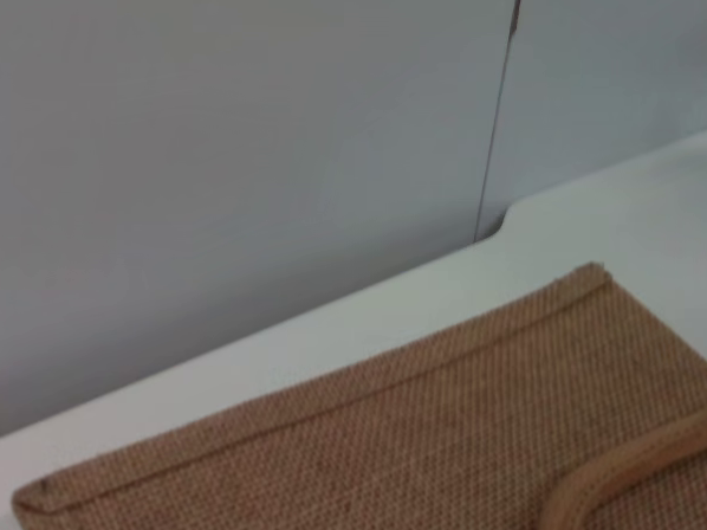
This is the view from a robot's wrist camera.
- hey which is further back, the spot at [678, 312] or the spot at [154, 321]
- The spot at [678, 312].
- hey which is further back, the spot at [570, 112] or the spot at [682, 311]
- The spot at [570, 112].
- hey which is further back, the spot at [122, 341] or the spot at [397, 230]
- The spot at [397, 230].
